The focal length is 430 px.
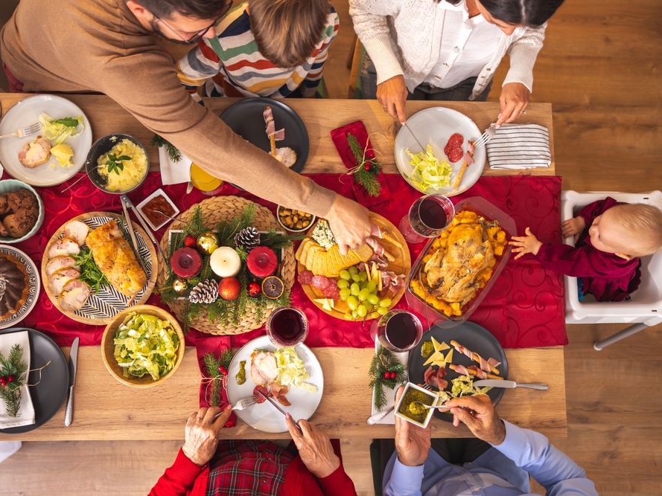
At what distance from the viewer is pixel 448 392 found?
158 cm

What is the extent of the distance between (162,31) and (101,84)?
237 mm

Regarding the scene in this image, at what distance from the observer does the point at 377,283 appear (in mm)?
1561

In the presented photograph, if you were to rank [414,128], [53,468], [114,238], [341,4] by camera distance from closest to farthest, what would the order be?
[114,238] → [414,128] → [53,468] → [341,4]

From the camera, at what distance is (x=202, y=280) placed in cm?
146

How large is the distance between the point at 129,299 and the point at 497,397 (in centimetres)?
139

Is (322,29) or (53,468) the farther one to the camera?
(53,468)

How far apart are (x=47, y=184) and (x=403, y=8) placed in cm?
153

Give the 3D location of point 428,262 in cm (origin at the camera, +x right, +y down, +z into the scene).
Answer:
(35, 5, 156)

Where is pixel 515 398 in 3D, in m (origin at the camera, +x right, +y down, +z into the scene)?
(0.69, 0.57, 1.63)

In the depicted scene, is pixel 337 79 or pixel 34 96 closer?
pixel 34 96

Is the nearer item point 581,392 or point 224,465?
point 224,465

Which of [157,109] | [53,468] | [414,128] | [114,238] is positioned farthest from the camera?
[53,468]

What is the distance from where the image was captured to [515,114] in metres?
1.70

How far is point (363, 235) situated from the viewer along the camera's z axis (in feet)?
4.94

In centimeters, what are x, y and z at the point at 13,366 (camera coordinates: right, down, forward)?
(-111, 42, 145)

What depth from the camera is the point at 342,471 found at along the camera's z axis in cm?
162

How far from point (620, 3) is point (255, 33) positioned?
3096 millimetres

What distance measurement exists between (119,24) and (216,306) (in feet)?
2.89

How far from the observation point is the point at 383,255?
1.58m

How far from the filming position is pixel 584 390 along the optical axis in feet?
9.06

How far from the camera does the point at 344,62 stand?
303 centimetres

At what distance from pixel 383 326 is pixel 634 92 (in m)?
2.84
